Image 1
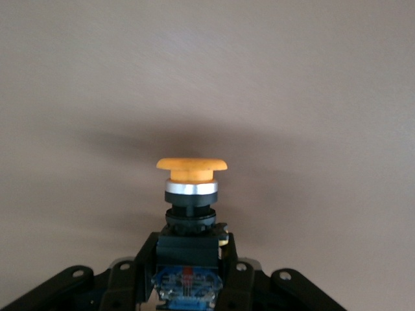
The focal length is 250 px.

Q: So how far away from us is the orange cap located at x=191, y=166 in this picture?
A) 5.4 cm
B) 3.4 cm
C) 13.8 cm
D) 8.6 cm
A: C
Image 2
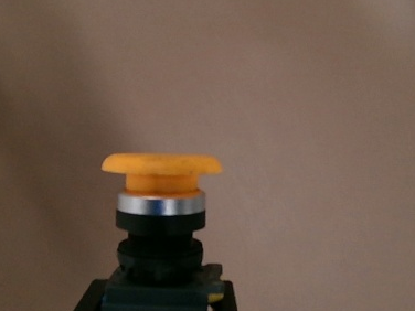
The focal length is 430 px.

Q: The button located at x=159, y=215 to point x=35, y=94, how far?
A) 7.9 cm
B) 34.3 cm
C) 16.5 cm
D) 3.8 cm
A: B
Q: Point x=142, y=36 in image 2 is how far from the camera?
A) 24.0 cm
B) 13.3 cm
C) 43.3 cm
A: C
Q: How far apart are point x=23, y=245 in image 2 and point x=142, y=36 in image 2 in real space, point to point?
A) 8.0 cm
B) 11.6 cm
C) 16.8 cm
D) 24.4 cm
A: D
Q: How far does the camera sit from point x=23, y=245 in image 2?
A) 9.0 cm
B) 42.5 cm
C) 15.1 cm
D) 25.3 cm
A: B
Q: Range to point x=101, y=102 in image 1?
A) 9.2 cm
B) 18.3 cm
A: B
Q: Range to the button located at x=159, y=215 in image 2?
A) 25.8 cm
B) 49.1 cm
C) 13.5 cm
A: C
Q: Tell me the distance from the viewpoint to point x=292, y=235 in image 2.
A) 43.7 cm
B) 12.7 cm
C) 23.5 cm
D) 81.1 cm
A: A
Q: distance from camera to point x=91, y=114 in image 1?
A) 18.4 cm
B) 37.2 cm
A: A
